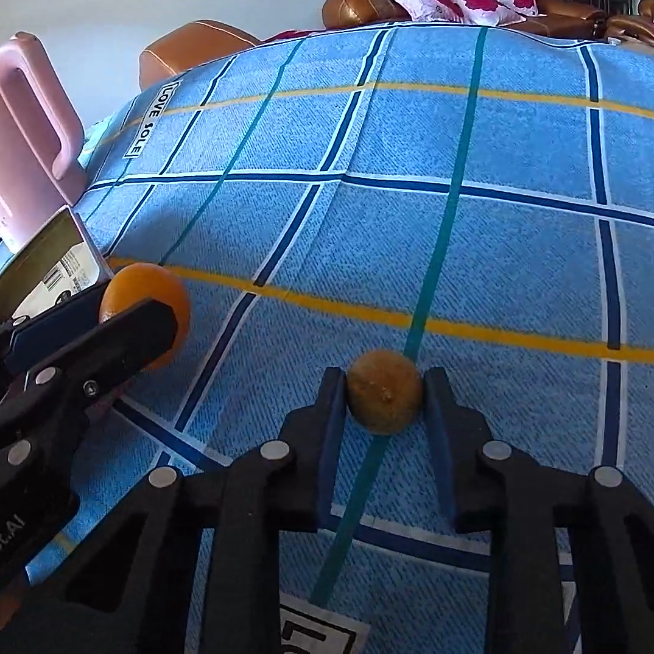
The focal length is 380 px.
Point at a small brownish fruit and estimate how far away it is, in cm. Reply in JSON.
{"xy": [384, 385], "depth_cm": 10.9}
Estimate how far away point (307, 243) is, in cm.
18.1
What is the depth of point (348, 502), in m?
0.105
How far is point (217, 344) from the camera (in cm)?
15.3
